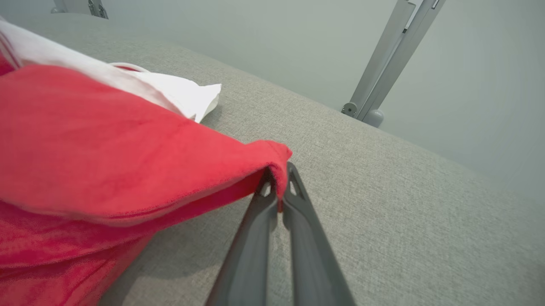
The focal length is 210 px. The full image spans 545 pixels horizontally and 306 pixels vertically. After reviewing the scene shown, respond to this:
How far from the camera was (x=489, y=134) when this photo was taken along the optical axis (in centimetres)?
44.0

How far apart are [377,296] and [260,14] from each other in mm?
589

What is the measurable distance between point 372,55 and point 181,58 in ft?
1.292

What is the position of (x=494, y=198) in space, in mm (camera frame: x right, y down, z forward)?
(241, 50, 218)

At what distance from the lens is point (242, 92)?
26.4 cm

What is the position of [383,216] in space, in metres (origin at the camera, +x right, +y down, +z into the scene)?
(0.090, 0.052, 0.170)

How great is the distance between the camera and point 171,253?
12.5cm

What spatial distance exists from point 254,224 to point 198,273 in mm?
78

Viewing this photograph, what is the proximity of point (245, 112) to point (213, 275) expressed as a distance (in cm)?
16.1

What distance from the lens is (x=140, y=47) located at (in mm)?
303

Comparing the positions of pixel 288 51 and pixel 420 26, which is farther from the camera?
pixel 288 51

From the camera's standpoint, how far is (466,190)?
21.8cm

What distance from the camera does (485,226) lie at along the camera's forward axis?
0.184 meters

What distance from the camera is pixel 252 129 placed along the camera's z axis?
8.40 inches

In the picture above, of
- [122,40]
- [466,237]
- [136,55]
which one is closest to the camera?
[466,237]

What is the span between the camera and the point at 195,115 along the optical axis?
0.171m

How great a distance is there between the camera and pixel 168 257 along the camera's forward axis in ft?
0.405

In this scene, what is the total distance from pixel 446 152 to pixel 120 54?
2.253 ft

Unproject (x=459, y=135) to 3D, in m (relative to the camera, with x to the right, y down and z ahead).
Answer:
(0.430, -0.039, 0.471)

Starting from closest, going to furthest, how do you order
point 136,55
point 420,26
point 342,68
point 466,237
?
point 466,237 < point 136,55 < point 420,26 < point 342,68

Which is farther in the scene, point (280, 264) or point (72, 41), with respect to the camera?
point (72, 41)

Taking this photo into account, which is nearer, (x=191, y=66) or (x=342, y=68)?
(x=191, y=66)

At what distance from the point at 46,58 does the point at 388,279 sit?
0.243 metres
